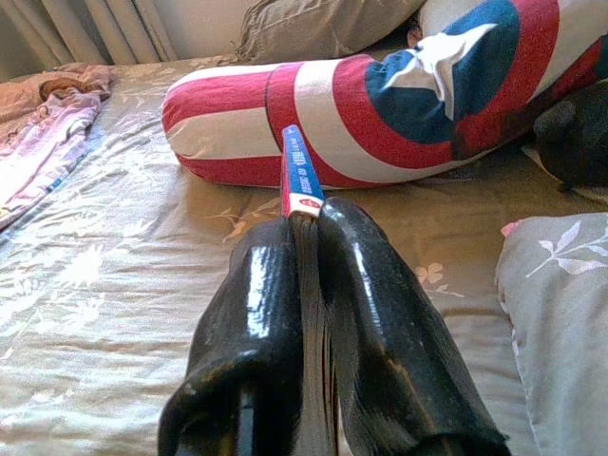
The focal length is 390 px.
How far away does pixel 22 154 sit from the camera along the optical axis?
90.0 cm

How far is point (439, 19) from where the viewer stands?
0.867 metres

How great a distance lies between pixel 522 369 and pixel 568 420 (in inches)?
2.64

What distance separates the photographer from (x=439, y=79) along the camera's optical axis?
53.4cm

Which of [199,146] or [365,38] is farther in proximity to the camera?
[365,38]

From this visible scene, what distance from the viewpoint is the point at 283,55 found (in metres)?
1.104

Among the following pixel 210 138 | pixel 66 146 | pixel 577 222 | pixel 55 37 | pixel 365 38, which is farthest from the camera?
pixel 55 37

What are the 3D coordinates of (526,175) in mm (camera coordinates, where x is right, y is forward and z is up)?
(372, 616, 83)

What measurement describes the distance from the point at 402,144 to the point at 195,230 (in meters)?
0.373

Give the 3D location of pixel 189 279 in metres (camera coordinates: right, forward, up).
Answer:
(-0.169, 0.584, -0.083)

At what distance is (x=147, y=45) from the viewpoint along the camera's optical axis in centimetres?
134.4

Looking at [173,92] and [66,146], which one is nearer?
[173,92]

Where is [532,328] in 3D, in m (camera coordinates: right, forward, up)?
(0.242, 0.390, -0.106)

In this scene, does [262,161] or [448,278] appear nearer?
[448,278]

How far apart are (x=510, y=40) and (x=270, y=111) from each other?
1.138ft

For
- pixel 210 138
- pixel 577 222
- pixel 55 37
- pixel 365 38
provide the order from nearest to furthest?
pixel 577 222, pixel 210 138, pixel 365 38, pixel 55 37

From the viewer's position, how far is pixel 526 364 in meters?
0.385

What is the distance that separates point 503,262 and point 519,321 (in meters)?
0.090

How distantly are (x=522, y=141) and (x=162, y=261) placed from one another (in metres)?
0.644

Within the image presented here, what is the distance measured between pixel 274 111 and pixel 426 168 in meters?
0.249

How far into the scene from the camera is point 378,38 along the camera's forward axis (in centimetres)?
106.5

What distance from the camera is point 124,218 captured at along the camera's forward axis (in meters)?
0.721

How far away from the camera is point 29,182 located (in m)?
0.812
